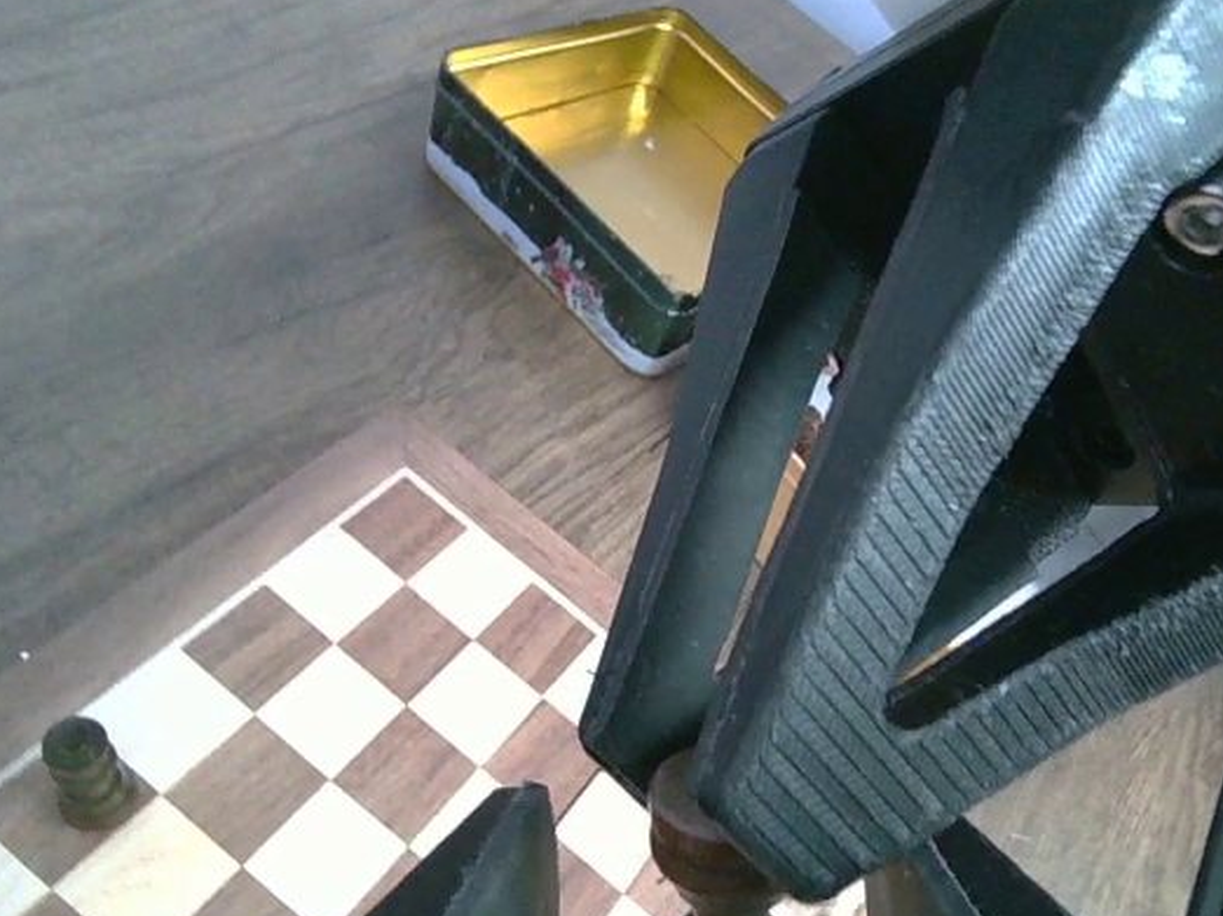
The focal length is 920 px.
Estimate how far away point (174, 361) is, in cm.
34.4
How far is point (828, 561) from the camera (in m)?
0.070
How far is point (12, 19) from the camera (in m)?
0.405
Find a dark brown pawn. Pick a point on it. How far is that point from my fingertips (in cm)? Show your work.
Where the fingertips would meet: at (713, 839), depth ≈ 9.5 cm
Dark brown pawn: at (97, 790), depth ≈ 22.0 cm
Forward = object depth − fingertip depth = 22.0 − 9.5 = 12.5 cm
Right of the fingertips ≈ -14.9 cm
Down from the fingertips ≈ 3.5 cm
Distance = √(forward² + right² + down²) = √(12.5² + (-14.9)² + 3.5²) = 19.8 cm
